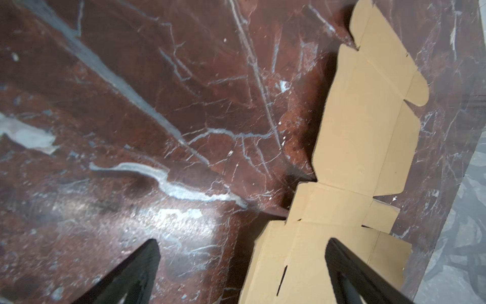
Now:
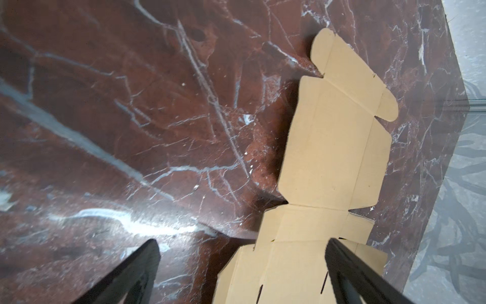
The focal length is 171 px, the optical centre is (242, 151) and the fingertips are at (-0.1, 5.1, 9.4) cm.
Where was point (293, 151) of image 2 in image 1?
[327, 125]
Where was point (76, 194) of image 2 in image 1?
[116, 145]
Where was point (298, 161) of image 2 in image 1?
[331, 137]
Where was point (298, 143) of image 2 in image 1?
[332, 118]
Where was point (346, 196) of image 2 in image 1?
[372, 181]
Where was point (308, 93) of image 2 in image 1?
[345, 63]
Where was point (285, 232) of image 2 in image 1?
[312, 212]
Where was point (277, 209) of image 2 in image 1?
[307, 187]
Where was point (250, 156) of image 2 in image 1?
[284, 127]
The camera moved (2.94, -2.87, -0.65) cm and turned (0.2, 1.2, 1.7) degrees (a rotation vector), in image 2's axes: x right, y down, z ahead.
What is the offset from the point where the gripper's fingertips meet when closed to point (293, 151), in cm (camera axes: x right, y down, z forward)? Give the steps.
In image 1: (327, 125)
Lens distortion: small
Corrected for the turn = (327, 125) rotated by (-0.2, -1.2, -1.7) degrees = (322, 123)
Disparity in x = 322 - 293 = 29 px
Pixels from centre = 322 - 242 = 80 px
Depth = (focal length * move right - pixels from centre * move ahead) / disparity = (171 * 2.94 - 80 * (-0.65)) / 29 = (502.74 - (-52)) / 29 = 554.74 / 29 = 19.1 cm
Right of the camera = (x - centre x) * depth / focal length = (293 - 242) * 19.1 / 171 = 5.7 cm
Down from the camera = (y - centre y) * depth / focal length = (151 - 151) * 19.1 / 171 = 0.0 cm
From the fingertips = (right, down, depth) - fingertips = (5.7, 0.0, 19.1) - (-0.1, 5.1, 9.4) = (5.8, -5.1, 9.7) cm
Is that point where the fingertips would close? no
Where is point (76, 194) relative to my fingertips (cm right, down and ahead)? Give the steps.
In image 1: (116, 145)
Lens distortion: small
Corrected for the turn = (116, 145) rotated by (-0.2, -1.2, -1.7) degrees = (110, 149)
Disparity in y = 149 - 194 = -45 px
Pixels from centre = 149 - 151 = -2 px
Depth = (focal length * move down - pixels from centre * move ahead) / disparity = (171 * (-2.87) - (-2) * (-0.65)) / (-45) = (-490.77 - 1.3) / (-45) = -492.07 / (-45) = 10.9 cm
Right of the camera = (x - centre x) * depth / focal length = (76 - 242) * 10.9 / 171 = -10.6 cm
Down from the camera = (y - centre y) * depth / focal length = (194 - 151) * 10.9 / 171 = 2.7 cm
From the fingertips = (right, down, depth) - fingertips = (-10.6, 2.7, 10.9) - (-0.1, 5.1, 9.4) = (-10.5, -2.4, 1.5) cm
Is that point where the fingertips would close? no
